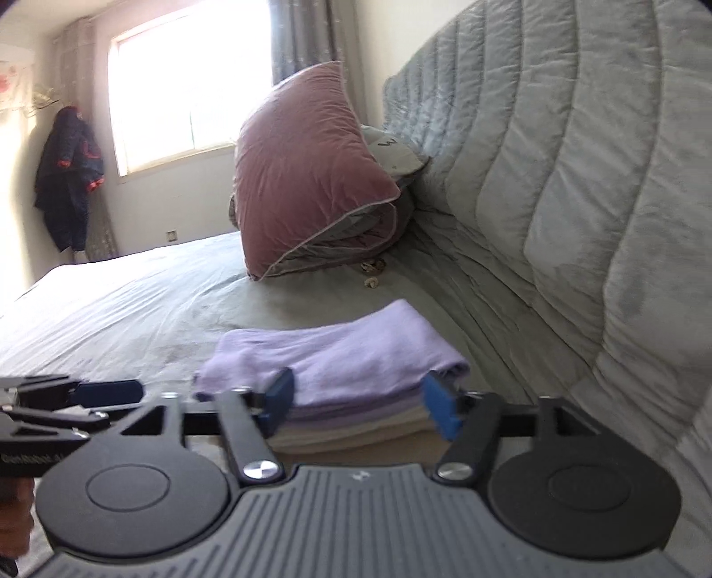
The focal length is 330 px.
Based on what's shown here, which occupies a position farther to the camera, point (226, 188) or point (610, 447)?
point (226, 188)

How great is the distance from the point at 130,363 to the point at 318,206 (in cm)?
50.9

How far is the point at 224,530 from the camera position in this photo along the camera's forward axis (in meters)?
0.04

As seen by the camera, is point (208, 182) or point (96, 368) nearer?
point (96, 368)

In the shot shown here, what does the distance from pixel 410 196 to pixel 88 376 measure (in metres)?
0.92

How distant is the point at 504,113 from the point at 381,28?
154.2cm

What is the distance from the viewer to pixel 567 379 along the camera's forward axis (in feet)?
1.07

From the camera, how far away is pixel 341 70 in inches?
34.24

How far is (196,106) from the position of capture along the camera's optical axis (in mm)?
2118

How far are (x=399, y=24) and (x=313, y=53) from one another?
1.03 m

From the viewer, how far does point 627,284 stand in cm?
24.3

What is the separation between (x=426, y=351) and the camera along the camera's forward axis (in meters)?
0.22

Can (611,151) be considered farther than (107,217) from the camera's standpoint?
No

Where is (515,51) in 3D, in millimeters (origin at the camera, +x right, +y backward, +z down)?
(271, -407, -420)

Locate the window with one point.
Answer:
(187, 89)

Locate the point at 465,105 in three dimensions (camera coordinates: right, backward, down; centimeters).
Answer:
(23.2, -60.6, -41.0)

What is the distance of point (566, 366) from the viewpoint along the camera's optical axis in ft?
1.09

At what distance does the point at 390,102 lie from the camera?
1186 millimetres
